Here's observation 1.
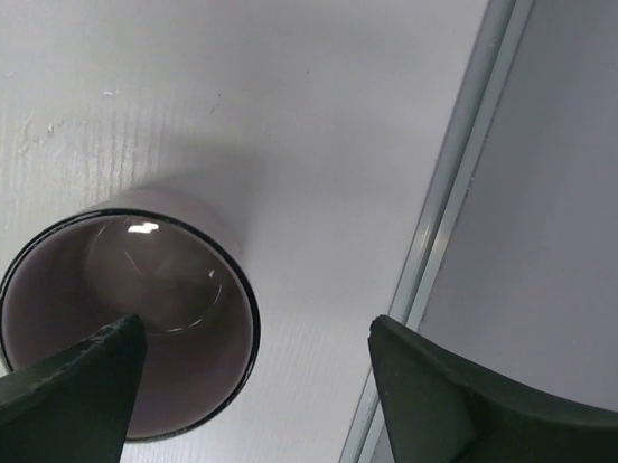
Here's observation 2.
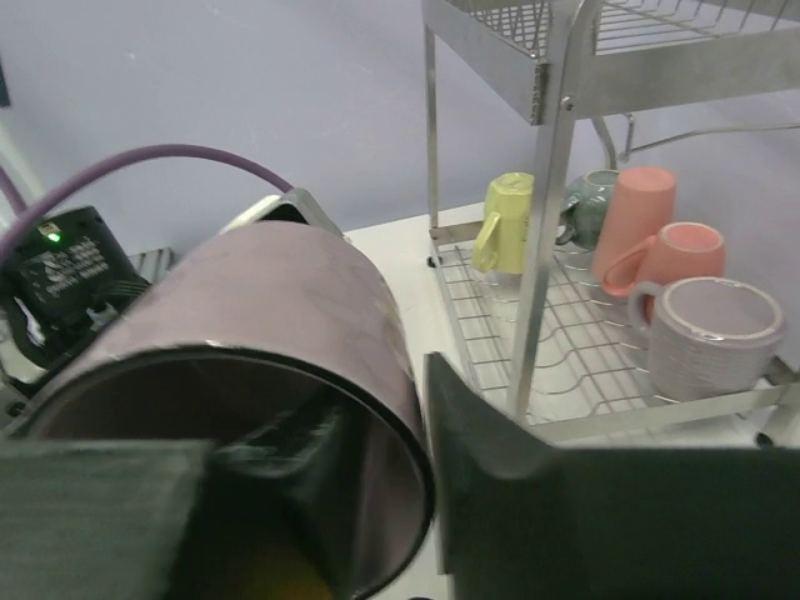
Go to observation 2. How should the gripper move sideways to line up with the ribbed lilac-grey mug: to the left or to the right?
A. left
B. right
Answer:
B.
